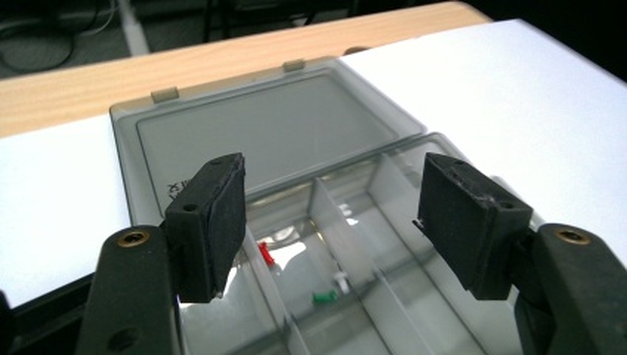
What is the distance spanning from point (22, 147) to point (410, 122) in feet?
0.89

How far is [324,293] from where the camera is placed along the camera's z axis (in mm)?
181

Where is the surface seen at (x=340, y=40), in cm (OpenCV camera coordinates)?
(3.0, -14.9, 34.9)

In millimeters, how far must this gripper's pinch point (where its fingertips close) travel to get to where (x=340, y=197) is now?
110

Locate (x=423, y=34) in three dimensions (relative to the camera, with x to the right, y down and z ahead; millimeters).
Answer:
(130, -169, 378)

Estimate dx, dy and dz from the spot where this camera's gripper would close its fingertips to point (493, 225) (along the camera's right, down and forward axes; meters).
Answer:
(0.031, 0.003, -0.042)

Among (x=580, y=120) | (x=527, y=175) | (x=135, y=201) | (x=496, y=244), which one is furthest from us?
(x=580, y=120)

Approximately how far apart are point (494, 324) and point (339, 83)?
0.685 feet

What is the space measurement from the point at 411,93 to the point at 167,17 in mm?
1374

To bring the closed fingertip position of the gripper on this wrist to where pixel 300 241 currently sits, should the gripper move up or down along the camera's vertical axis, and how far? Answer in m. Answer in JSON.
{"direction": "down", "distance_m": 0.033}

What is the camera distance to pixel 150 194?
198mm

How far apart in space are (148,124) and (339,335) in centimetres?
19.4

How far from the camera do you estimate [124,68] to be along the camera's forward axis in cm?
28.0

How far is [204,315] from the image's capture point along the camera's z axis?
0.17 m

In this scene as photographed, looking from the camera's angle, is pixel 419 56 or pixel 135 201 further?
pixel 419 56

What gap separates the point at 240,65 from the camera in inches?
11.93

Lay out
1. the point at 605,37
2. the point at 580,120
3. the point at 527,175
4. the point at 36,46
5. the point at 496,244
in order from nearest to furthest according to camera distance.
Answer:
the point at 496,244 < the point at 527,175 < the point at 580,120 < the point at 605,37 < the point at 36,46

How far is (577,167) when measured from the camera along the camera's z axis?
0.27 m

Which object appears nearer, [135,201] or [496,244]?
[496,244]

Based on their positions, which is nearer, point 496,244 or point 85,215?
point 496,244

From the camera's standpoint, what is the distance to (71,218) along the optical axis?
19.4 centimetres

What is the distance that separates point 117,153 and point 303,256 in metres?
0.14

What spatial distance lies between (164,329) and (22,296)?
0.18 m

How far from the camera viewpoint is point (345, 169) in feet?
0.65

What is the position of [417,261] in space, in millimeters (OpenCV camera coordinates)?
(65, 52, 201)

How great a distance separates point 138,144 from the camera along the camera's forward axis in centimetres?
22.3

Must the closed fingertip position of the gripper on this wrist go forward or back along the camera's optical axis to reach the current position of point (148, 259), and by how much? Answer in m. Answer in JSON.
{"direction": "back", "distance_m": 0.051}
